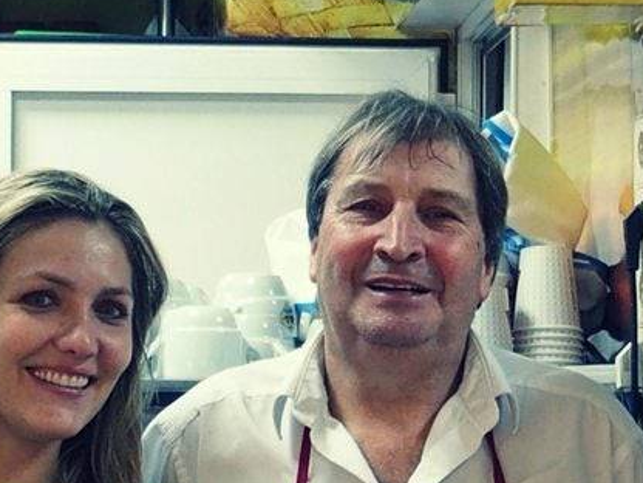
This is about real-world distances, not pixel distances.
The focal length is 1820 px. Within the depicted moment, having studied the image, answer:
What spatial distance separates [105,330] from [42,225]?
0.44 ft

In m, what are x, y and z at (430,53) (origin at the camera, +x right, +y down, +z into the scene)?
(0.23, -0.40, 3.86)

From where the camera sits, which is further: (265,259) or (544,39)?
(265,259)

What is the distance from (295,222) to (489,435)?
47.8 inches

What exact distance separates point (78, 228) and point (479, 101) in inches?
68.0

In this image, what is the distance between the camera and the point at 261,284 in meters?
3.21

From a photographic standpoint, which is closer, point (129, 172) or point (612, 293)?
point (612, 293)

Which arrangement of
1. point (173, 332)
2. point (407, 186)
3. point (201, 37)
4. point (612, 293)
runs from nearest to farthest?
point (407, 186), point (612, 293), point (173, 332), point (201, 37)

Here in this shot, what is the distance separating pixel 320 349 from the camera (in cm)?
230

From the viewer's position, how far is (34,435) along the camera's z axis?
6.54ft

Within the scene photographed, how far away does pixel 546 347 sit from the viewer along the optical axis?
2.65m

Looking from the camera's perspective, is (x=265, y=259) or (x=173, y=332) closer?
(x=173, y=332)

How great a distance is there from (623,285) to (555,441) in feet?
1.23

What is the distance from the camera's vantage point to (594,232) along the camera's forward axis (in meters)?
2.65

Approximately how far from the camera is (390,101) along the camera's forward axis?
2256mm

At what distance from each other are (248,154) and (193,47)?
266 millimetres

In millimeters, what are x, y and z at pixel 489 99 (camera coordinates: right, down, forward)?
(329, -278, 3570)

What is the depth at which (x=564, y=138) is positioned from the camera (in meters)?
2.68

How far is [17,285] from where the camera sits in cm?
200

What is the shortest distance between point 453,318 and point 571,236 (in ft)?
1.72

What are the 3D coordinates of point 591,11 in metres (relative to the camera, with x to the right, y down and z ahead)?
(0.34, -0.29, 2.31)

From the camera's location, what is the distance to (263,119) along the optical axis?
3952 mm

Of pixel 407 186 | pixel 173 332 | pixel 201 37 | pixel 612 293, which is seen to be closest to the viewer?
pixel 407 186
